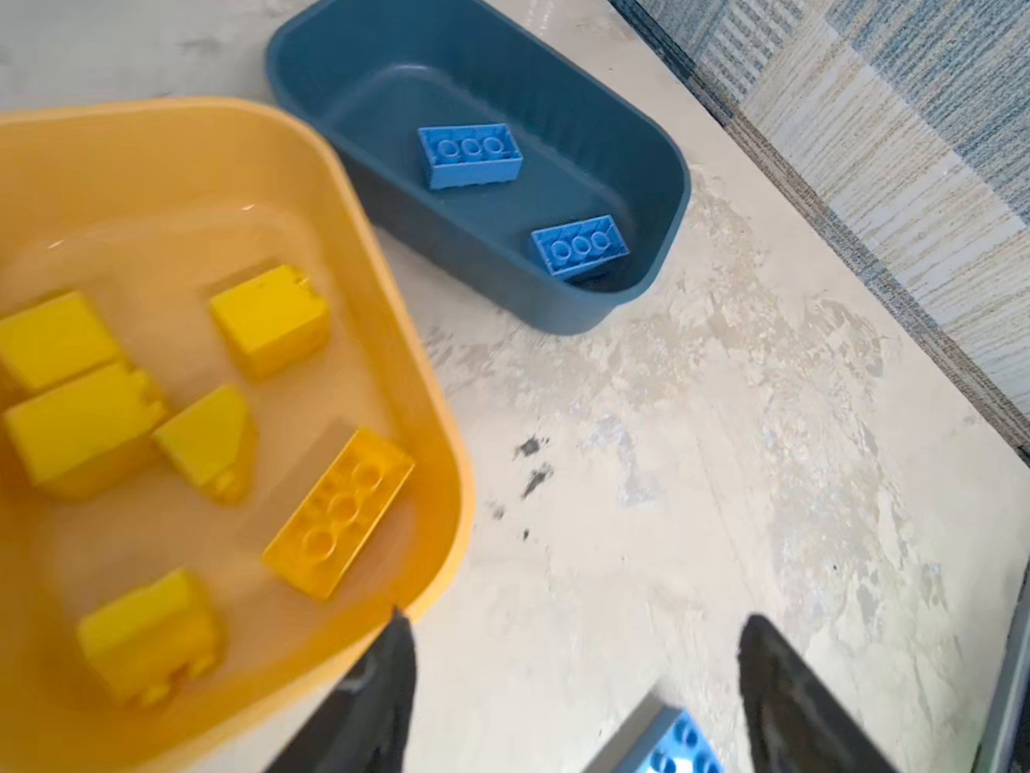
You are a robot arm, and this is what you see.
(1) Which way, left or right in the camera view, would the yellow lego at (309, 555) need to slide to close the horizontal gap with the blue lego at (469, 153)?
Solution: Right
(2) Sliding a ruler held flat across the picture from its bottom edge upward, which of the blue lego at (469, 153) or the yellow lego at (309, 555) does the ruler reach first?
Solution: The yellow lego
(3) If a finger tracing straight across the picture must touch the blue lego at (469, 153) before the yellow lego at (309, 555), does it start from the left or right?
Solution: Right
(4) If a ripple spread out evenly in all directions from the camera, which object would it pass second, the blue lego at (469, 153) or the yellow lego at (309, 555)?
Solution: The blue lego
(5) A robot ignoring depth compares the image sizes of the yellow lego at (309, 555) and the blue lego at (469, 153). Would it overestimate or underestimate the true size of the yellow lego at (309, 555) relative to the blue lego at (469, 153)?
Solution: Overestimate
